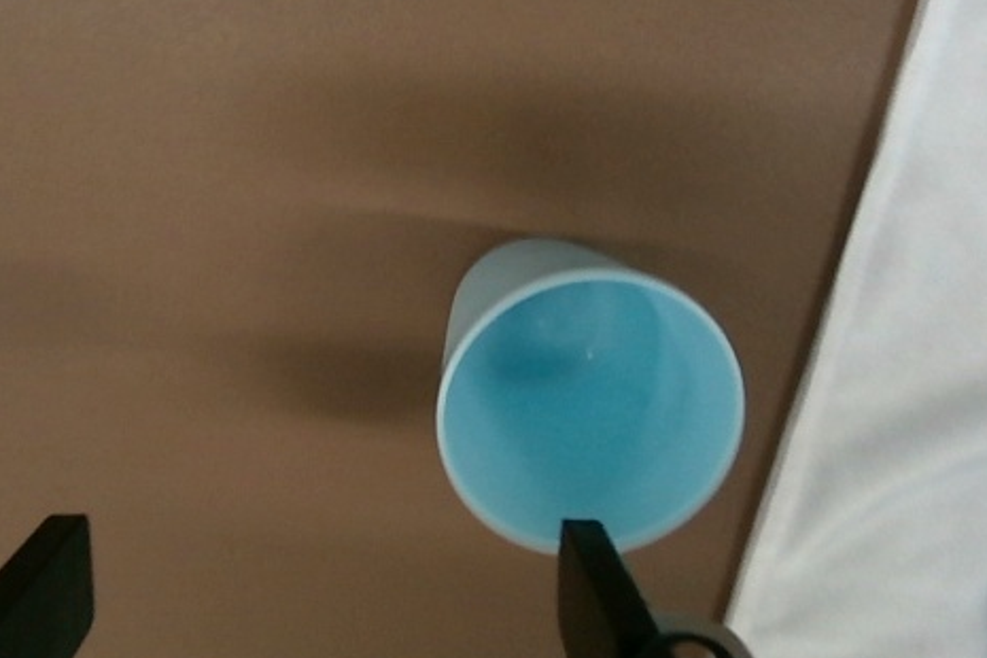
Operator: Measured only along the gripper's pointing direction, how far away from the fingertips is the blue cup near (589, 402) in inches? No need to be exact. Answer in JSON.
Robot: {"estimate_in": 5}
Operator: Compute the lateral displacement of the blue cup near (589, 402) from the center of the fingertips. In inches, please. No need to be exact. Answer in JSON. Count right as positive.
Robot: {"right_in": 3}
